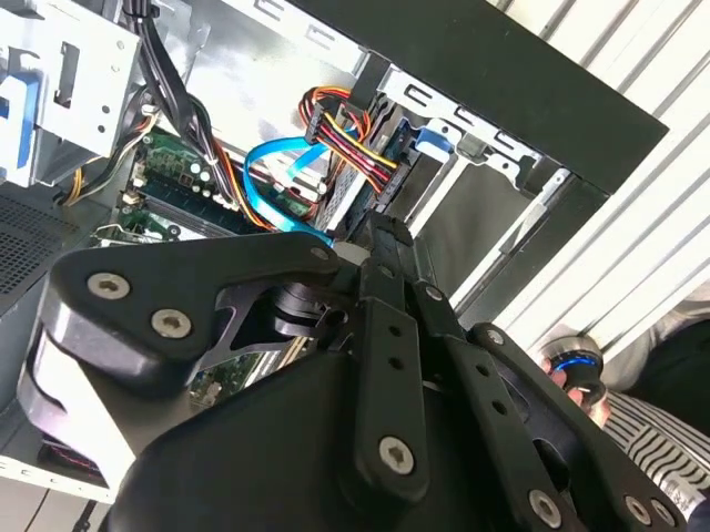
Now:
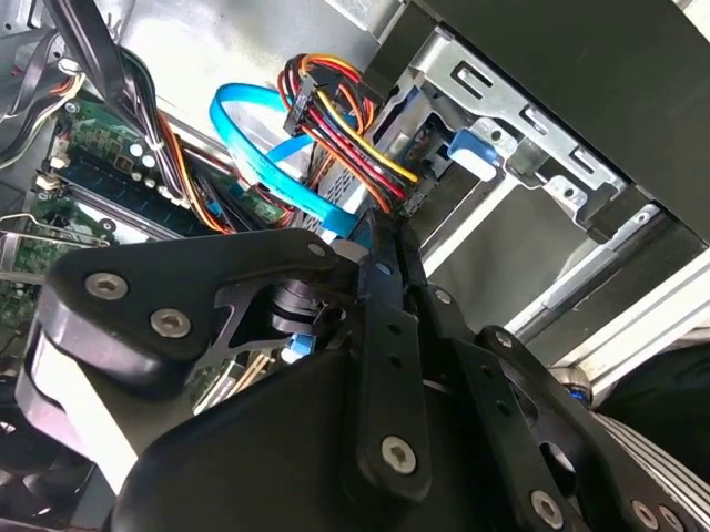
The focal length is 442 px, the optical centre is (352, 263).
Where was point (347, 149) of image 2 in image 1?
[349, 151]
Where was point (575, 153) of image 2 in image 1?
[498, 136]
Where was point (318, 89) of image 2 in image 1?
[325, 111]
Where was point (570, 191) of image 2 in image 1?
[506, 164]
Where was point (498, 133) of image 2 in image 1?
[446, 128]
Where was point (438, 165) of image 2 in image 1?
[412, 155]
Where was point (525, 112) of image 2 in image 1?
[457, 112]
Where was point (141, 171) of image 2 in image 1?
[199, 184]
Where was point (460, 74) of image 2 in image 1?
[410, 92]
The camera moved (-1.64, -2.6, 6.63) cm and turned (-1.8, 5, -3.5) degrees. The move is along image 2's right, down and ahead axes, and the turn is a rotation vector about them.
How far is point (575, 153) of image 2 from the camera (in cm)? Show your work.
In image 1: (498, 136)
Lens distortion: small
Without the rotation = (498, 136) rotated by (1.8, -5, 3.5) degrees = (465, 132)
Shift in x = 465 - 575 = -110 px
Pixels from centre = 465 - 352 = 113 px
Depth = (focal length * move right - pixels from centre * move ahead) / shift = (442 * (-1.64) - 113 * 6.63) / (-110) = (-724.88 - 749.19) / (-110) = -1474.07 / (-110) = 13.4 cm
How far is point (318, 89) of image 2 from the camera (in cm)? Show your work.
In image 1: (325, 111)
Lens distortion: small
Without the rotation = (325, 111) rotated by (1.8, -5, 3.5) degrees = (295, 91)
Shift in x = 295 - 318 = -23 px
Pixels from centre = 295 - 352 = -57 px
Depth = (focal length * move right - pixels from centre * move ahead) / shift = (442 * (-1.64) - (-57) * 6.63) / (-23) = (-724.88 - (-377.91)) / (-23) = -346.97 / (-23) = 15.1 cm
